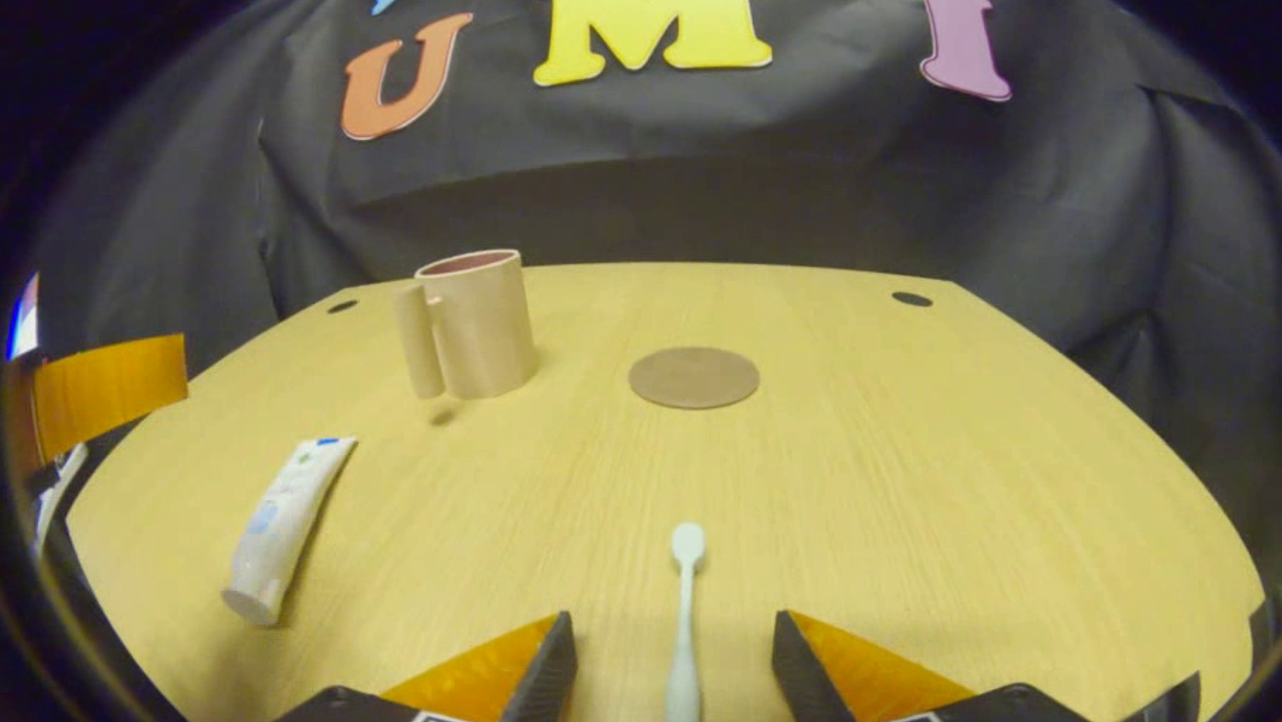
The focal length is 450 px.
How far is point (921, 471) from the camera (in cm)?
20.7
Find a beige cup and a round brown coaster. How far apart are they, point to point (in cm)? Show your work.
Beige cup: at (465, 315), depth ≈ 24.2 cm
Round brown coaster: at (691, 376), depth ≈ 29.4 cm
Difference in the image plane ≈ 14.1 cm
Depth difference = 29.4 - 24.2 = 5.2 cm
Straight-line distance = √(difference in the image plane² + depth difference²) = √(14.1² + 5.2²) = 15.0 cm
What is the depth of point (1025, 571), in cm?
14.4
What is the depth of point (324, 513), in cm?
17.9
